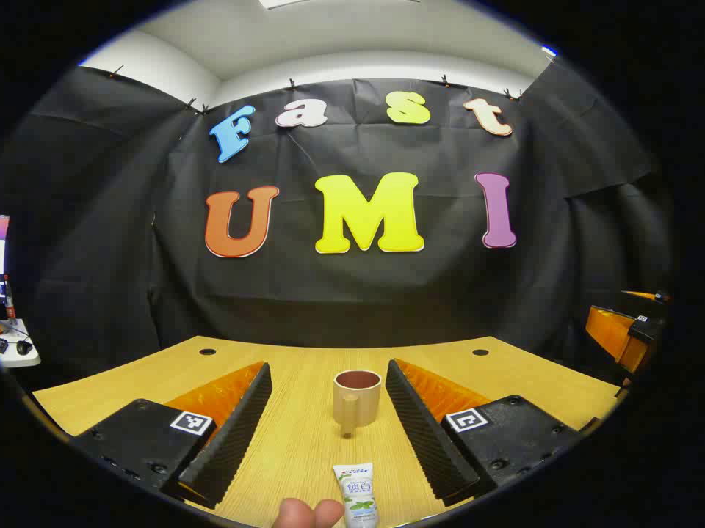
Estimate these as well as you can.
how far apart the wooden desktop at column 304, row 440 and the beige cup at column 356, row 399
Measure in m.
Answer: 0.11 meters
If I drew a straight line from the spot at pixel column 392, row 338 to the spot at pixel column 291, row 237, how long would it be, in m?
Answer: 0.49 meters
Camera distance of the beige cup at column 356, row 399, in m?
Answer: 0.26 meters
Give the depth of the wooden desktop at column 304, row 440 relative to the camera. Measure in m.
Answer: 0.24 meters
